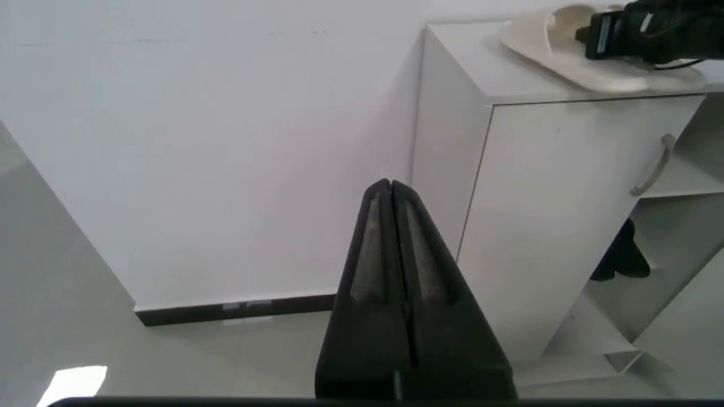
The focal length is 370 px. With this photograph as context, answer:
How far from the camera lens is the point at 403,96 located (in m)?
0.662

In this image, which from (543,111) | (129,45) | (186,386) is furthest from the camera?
(186,386)

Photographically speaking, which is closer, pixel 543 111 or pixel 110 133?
pixel 543 111

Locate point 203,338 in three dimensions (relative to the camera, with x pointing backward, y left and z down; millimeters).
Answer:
(-1012, 438, 361)

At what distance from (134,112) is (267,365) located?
2.238 ft

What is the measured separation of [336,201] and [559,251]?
442 millimetres

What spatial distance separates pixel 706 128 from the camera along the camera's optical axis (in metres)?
0.574

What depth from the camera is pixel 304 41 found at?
0.587 metres

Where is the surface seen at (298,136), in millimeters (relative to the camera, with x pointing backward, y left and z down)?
(-695, 120, -135)

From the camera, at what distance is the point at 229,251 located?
2.897 ft

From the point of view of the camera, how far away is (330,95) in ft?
2.131

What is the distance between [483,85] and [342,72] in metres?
0.289

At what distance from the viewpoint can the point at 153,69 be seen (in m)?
0.590

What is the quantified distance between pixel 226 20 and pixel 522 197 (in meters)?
0.506

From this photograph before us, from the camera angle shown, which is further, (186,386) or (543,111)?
(186,386)

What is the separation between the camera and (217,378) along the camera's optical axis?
0.939 m

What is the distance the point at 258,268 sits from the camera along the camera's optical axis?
0.935 m
